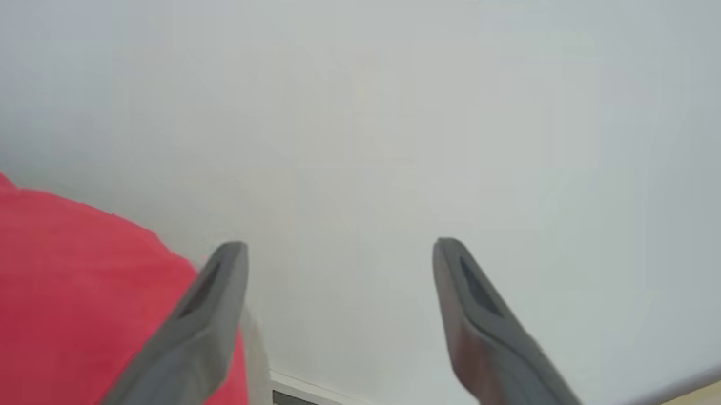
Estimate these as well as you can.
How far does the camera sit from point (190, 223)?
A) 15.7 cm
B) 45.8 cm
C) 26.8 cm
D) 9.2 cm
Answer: B
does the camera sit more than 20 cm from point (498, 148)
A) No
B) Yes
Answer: B
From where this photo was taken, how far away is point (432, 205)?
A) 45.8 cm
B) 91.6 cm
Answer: A
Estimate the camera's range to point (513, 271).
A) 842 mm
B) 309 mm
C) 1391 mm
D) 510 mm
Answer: D
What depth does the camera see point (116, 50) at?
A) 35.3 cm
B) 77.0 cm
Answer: A
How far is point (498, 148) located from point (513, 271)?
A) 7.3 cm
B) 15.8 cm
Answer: B
